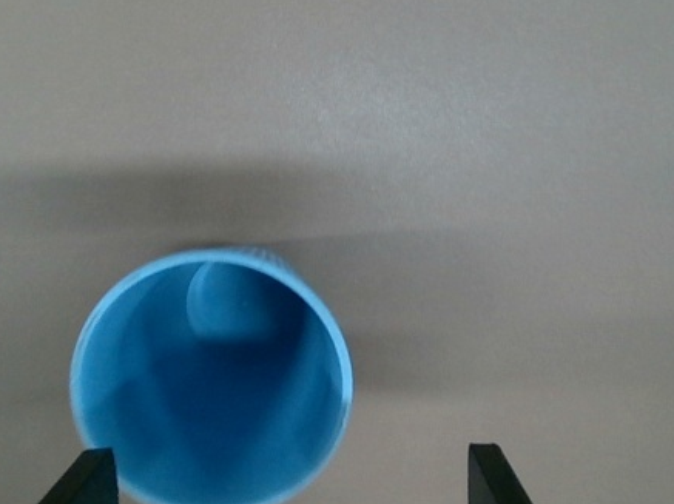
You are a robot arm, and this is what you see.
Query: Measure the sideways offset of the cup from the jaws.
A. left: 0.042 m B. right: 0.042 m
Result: A. left: 0.042 m
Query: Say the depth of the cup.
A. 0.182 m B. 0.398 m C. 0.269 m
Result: C. 0.269 m
